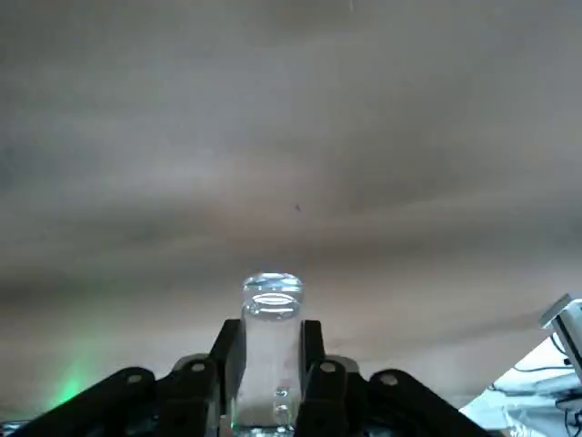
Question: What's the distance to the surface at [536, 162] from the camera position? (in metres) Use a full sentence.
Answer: Measured from the camera, the surface at [536, 162] is 0.22 metres away.

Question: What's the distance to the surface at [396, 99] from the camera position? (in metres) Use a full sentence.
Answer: Measured from the camera, the surface at [396, 99] is 0.18 metres away.

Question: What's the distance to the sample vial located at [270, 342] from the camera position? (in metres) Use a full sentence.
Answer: Measured from the camera, the sample vial located at [270, 342] is 0.14 metres away.

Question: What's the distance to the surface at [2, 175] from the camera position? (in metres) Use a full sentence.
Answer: Measured from the camera, the surface at [2, 175] is 0.21 metres away.

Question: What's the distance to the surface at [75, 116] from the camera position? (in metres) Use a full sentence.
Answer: Measured from the camera, the surface at [75, 116] is 0.18 metres away.

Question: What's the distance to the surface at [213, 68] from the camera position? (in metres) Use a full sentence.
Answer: Measured from the camera, the surface at [213, 68] is 0.17 metres away.

